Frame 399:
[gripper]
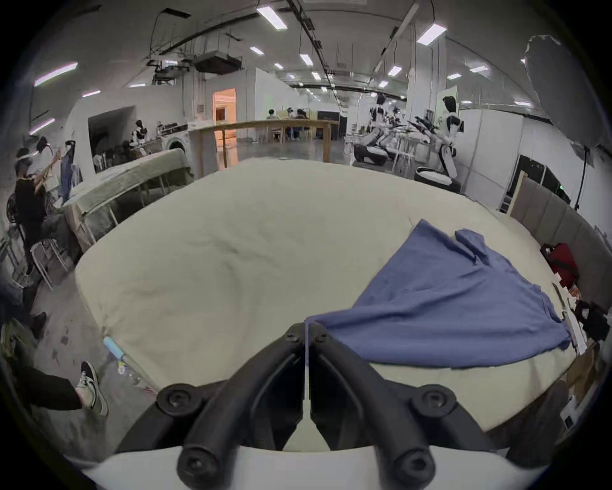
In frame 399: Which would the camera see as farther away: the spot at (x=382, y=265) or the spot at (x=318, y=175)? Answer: spot at (x=318, y=175)
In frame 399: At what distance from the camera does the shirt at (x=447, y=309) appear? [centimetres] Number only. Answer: 20.4
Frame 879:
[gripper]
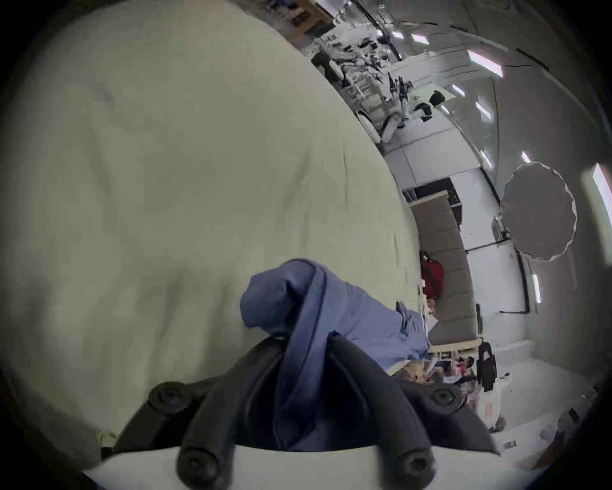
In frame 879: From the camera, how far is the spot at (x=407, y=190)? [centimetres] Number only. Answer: 266.3
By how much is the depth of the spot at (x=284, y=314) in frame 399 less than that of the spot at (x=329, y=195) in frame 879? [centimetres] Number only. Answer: 8.6
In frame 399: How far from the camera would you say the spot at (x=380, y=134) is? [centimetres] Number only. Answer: 310.0
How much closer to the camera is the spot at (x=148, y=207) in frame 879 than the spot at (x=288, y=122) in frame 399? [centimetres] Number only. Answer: 140.6
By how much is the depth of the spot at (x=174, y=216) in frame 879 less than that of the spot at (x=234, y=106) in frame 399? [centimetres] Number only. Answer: 507.3
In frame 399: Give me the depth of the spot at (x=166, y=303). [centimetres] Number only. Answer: 20.6
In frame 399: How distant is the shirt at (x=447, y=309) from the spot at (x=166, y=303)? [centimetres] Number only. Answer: 41.4
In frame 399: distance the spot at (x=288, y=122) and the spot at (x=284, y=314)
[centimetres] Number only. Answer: 182.9
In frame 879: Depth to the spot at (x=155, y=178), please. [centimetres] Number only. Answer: 10.4
